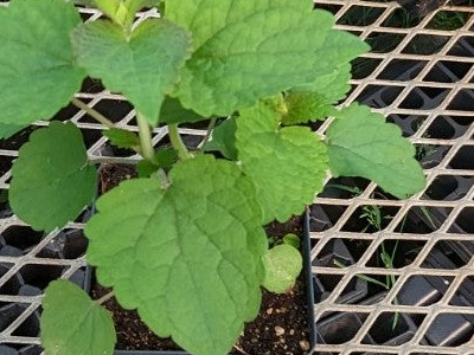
Query: Does the small leaf at base at (52, 178) measure less than 20 mm from side to side? Return JSON.
Result: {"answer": false}
Query: How wide is the plant stem at (145, 137) where the fingers would close on it, in mm? Return JSON.
Result: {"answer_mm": 5}
